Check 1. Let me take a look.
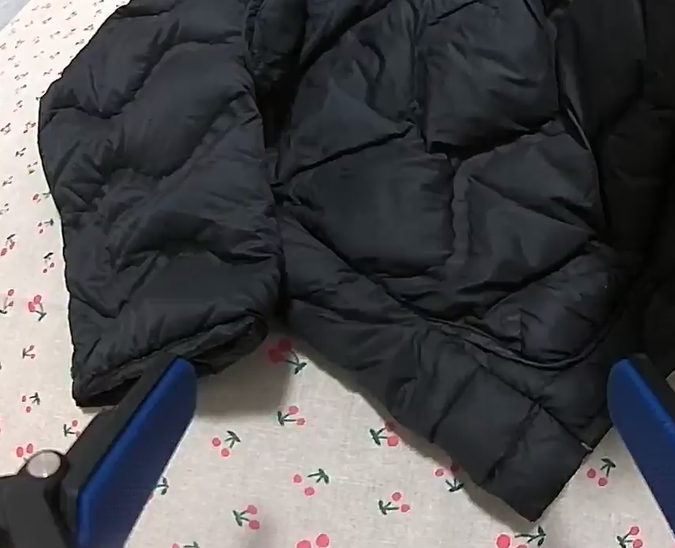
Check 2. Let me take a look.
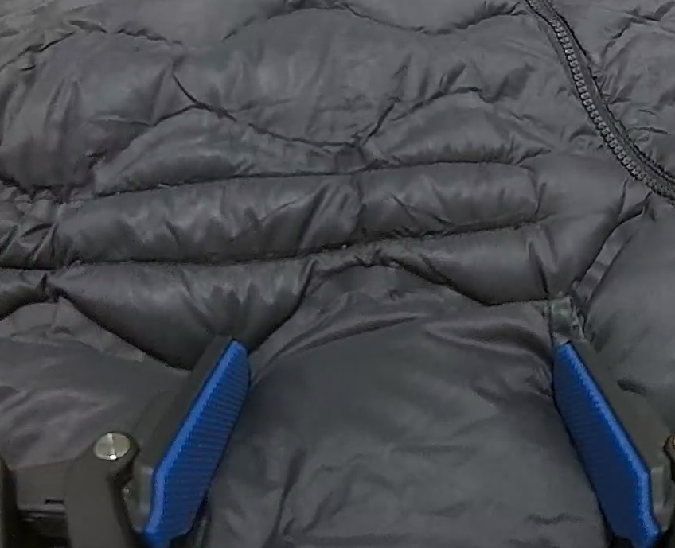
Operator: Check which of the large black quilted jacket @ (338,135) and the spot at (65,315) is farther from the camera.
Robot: The large black quilted jacket @ (338,135).
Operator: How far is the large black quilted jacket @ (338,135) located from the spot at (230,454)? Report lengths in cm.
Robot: 9.6 centimetres.
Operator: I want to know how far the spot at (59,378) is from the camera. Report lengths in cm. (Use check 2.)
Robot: 10.5 centimetres.
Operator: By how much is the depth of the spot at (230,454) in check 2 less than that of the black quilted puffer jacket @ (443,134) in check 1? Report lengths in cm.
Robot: 14.0 centimetres.
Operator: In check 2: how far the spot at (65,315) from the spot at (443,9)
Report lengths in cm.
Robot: 18.1 centimetres.
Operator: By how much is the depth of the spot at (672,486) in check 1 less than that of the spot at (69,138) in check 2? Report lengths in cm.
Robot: 7.0 centimetres.
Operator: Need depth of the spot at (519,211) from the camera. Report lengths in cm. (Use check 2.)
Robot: 12.7 centimetres.
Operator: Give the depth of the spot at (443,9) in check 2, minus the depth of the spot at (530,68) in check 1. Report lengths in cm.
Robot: -3.6 centimetres.
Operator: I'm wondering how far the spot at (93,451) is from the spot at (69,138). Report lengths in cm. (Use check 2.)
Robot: 10.9 centimetres.
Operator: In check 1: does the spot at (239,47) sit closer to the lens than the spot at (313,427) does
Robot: No.
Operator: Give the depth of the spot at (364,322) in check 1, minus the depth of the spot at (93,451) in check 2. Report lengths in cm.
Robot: 14.2 centimetres.
